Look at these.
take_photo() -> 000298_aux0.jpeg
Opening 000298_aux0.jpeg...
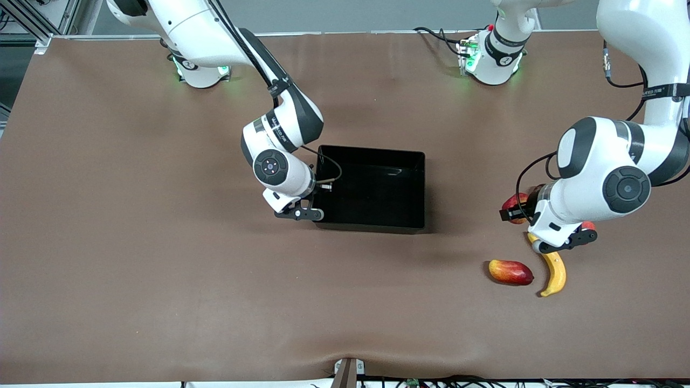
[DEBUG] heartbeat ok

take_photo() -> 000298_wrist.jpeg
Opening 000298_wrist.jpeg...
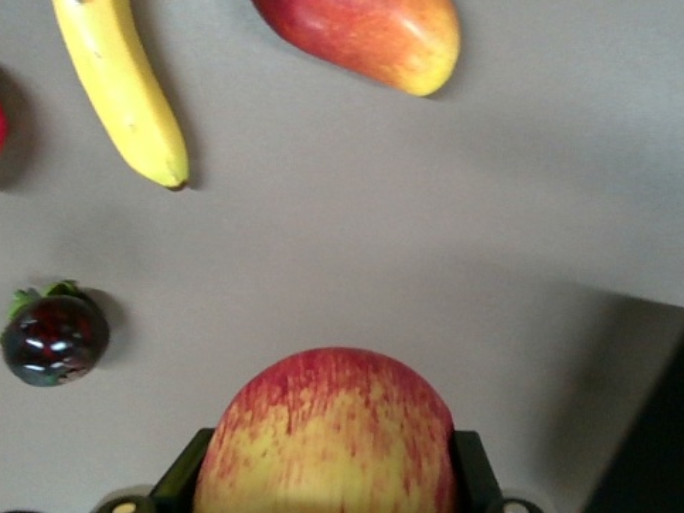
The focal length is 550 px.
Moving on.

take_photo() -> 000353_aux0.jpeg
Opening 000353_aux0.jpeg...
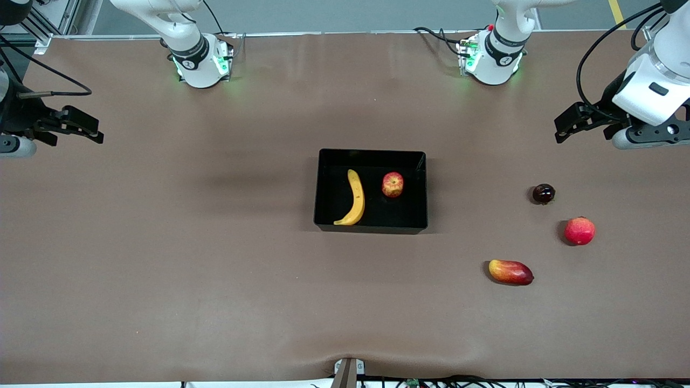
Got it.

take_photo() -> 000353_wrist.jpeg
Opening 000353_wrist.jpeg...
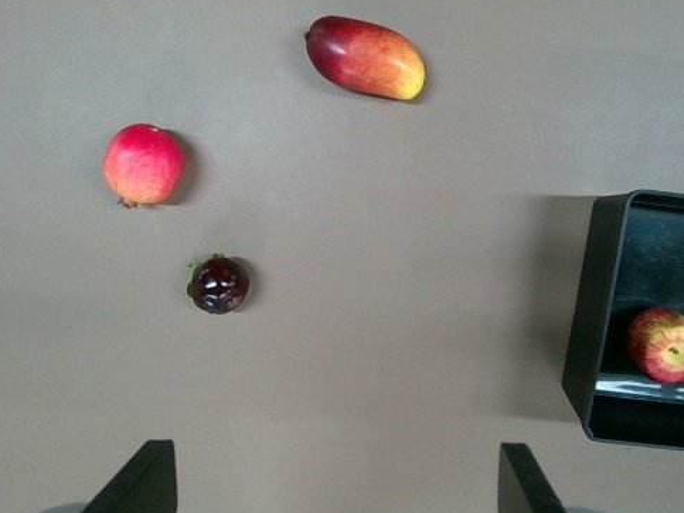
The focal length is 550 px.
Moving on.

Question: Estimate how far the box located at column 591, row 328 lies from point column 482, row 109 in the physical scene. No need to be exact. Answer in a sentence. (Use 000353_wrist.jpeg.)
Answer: The straight-line distance between point column 482, row 109 and the box located at column 591, row 328 is 25 centimeters.

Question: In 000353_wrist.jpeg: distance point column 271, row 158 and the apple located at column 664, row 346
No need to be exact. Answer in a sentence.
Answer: A string stretched from point column 271, row 158 to the apple located at column 664, row 346 would measure 45 centimeters.

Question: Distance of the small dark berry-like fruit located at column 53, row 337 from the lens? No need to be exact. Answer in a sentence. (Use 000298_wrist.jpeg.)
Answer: The small dark berry-like fruit located at column 53, row 337 has a depth from the camera of 34 centimeters.

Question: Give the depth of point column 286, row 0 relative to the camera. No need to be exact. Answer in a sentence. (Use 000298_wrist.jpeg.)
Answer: Relative to the camera, point column 286, row 0 sits at a depth of 26 centimeters.

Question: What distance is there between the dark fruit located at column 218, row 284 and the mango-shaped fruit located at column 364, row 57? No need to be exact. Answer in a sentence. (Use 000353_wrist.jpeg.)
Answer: The direct distance between the dark fruit located at column 218, row 284 and the mango-shaped fruit located at column 364, row 57 works out to 27 centimeters.

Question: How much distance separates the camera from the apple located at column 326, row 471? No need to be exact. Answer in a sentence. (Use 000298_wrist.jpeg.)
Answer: The range from the camera to the apple located at column 326, row 471 is 11 centimeters.

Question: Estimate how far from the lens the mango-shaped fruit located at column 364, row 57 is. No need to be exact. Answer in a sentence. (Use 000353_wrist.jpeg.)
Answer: The camera is separated from the mango-shaped fruit located at column 364, row 57 by 52 centimeters.

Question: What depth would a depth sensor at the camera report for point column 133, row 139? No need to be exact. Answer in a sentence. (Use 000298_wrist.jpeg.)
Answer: From where the picture was taken, point column 133, row 139 is about 31 centimeters away.

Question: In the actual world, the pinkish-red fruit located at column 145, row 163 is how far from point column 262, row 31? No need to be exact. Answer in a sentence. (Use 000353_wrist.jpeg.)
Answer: The vector from the pinkish-red fruit located at column 145, row 163 to point column 262, row 31 has a length of 18 centimeters.

